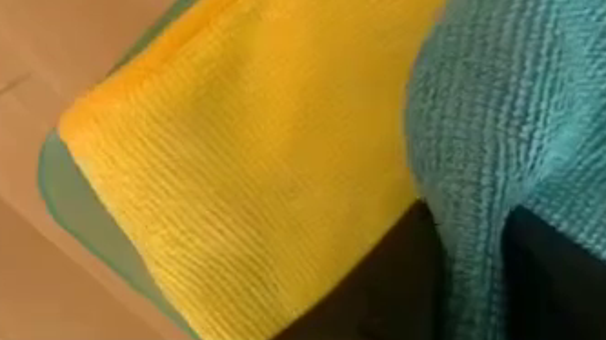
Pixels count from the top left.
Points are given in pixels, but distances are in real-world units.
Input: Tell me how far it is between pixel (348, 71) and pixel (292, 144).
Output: Estimated: 2.0 centimetres.
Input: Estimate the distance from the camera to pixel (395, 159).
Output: Pixel (395, 159) sits about 12.4 centimetres away.
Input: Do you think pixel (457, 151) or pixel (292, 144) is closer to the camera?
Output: The closer one is pixel (457, 151).
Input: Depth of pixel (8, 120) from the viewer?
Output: 23.5 centimetres, roughly.
